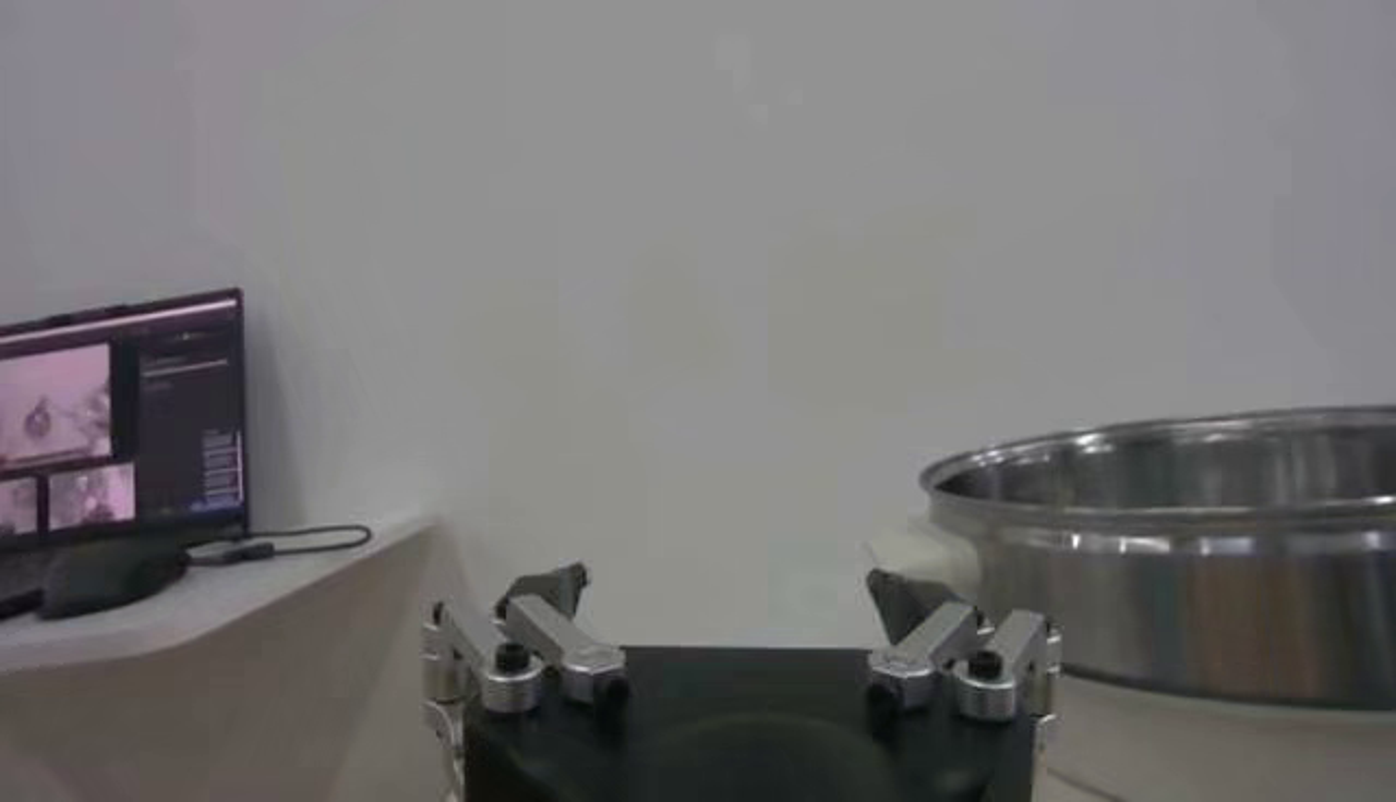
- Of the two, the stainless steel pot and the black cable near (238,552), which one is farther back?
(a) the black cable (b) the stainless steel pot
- a
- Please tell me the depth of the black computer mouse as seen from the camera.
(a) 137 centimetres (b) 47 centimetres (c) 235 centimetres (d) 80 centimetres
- b
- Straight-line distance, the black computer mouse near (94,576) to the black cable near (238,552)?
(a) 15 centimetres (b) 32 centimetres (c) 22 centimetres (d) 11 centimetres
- d
